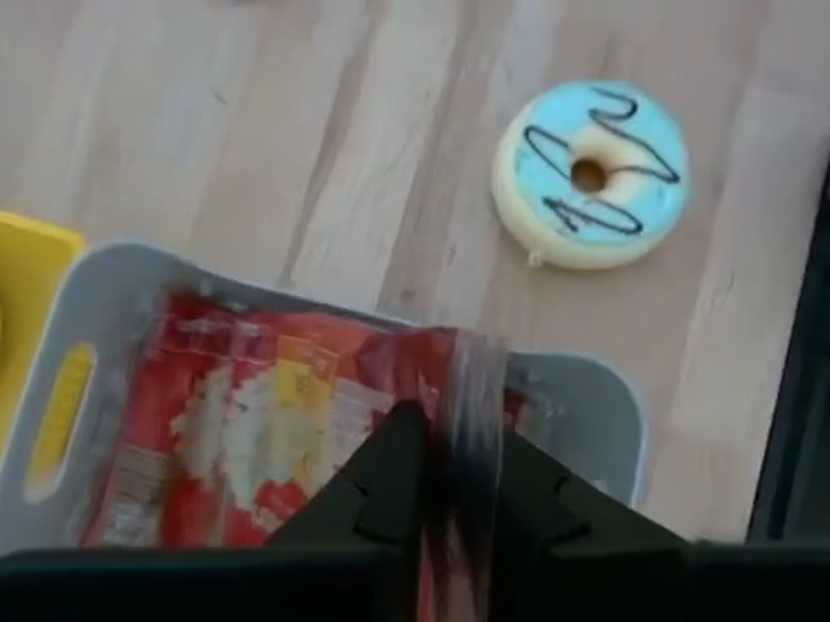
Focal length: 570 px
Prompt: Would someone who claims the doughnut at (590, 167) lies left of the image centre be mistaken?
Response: Yes.

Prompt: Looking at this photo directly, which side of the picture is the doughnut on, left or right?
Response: Right.

